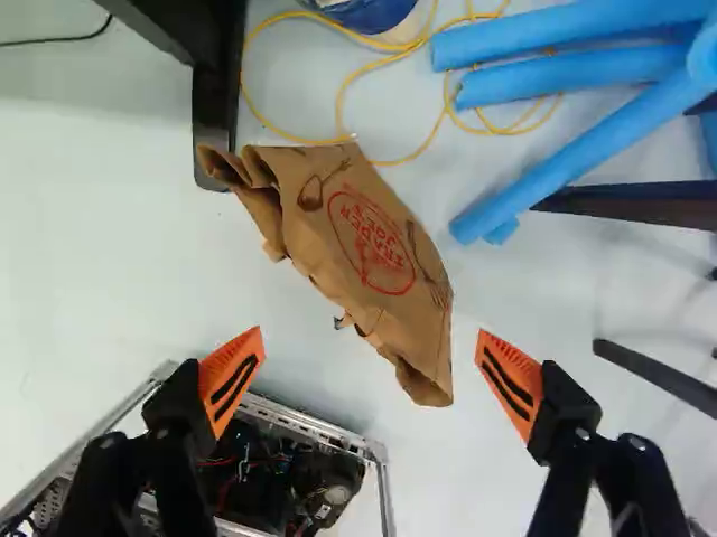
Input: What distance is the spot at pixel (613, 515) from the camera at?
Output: 3.7in
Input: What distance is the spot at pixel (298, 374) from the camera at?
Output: 25.4in
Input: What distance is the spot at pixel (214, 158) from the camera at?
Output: 8.8in
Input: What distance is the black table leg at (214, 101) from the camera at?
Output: 17.3in
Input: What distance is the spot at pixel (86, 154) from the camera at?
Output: 19.2in
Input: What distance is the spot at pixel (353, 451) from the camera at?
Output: 25.2in
